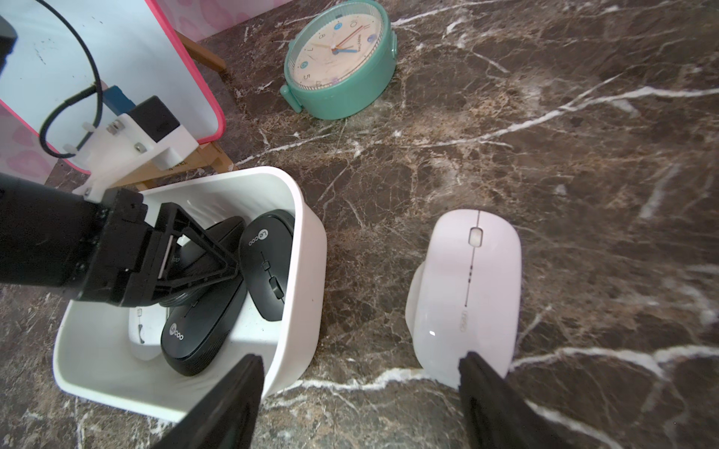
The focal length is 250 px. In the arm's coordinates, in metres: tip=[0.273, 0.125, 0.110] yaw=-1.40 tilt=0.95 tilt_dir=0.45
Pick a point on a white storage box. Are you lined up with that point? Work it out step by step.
White storage box: at (98, 371)
Spot straight below the gripper: (408, 361)
Error right in the picture ≈ -0.270 m
Error up in the picture ≈ -0.012 m
Picture right, in the arm's axes = (cos(yaw), sin(yaw)) = (cos(-1.40), sin(-1.40)) = (0.170, -0.985)
Picture up, in the arm's axes = (-sin(yaw), cos(yaw)) = (0.985, 0.170)
Move = error right × picture right + error up × picture up = -0.270 × (0.170, -0.985) + (-0.012) × (0.985, 0.170) = (-0.058, 0.264) m
Goal = tip + move = (0.273, 0.125) + (-0.058, 0.264) = (0.215, 0.389) m
Distance to move = √((-0.058)² + 0.264²) = 0.270 m
Lined up (within 0.02 m)? 0.270 ≥ 0.02, so no
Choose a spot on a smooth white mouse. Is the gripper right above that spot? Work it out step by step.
Smooth white mouse: at (465, 290)
Spot straight below the gripper: (408, 361)
Error right in the picture ≈ 0.044 m
Error up in the picture ≈ 0.037 m
Picture right, in the arm's axes = (cos(yaw), sin(yaw)) = (cos(-1.40), sin(-1.40)) = (0.170, -0.985)
Picture up, in the arm's axes = (-sin(yaw), cos(yaw)) = (0.985, 0.170)
Move = error right × picture right + error up × picture up = 0.044 × (0.170, -0.985) + 0.037 × (0.985, 0.170) = (0.044, -0.037) m
Goal = tip + move = (0.273, 0.125) + (0.044, -0.037) = (0.317, 0.088) m
Distance to move = √(0.044² + (-0.037)²) = 0.057 m
Lined up (within 0.02 m)? 0.057 ≥ 0.02, so no
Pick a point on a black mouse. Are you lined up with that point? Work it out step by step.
Black mouse: at (266, 242)
Spot straight below the gripper: (408, 361)
Error right in the picture ≈ -0.109 m
Error up in the picture ≈ 0.085 m
Picture right, in the arm's axes = (cos(yaw), sin(yaw)) = (cos(-1.40), sin(-1.40)) = (0.170, -0.985)
Picture up, in the arm's axes = (-sin(yaw), cos(yaw)) = (0.985, 0.170)
Move = error right × picture right + error up × picture up = -0.109 × (0.170, -0.985) + 0.085 × (0.985, 0.170) = (0.065, 0.122) m
Goal = tip + move = (0.273, 0.125) + (0.065, 0.122) = (0.338, 0.247) m
Distance to move = √(0.065² + 0.122²) = 0.138 m
Lined up (within 0.02 m)? 0.138 ≥ 0.02, so no
